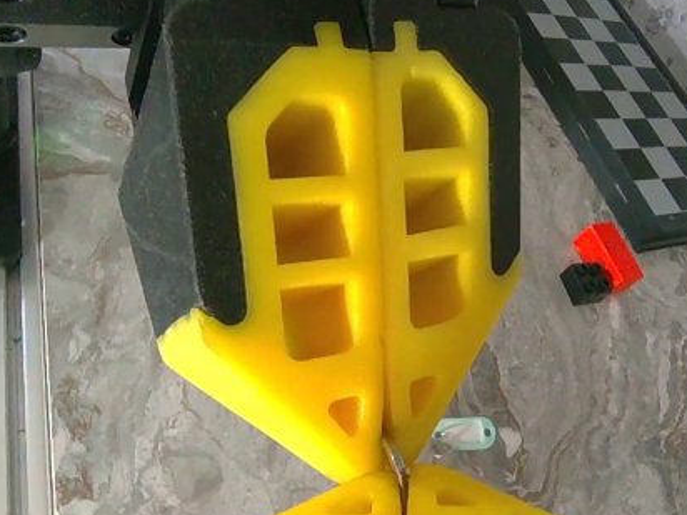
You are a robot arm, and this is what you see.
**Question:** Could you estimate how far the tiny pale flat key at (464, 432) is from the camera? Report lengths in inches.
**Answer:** 17.5in

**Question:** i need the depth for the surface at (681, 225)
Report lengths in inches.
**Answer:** 23.6in

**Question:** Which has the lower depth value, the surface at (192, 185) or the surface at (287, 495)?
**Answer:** the surface at (192, 185)

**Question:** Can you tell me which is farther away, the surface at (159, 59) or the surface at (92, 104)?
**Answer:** the surface at (92, 104)

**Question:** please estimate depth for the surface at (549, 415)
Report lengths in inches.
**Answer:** 18.9in

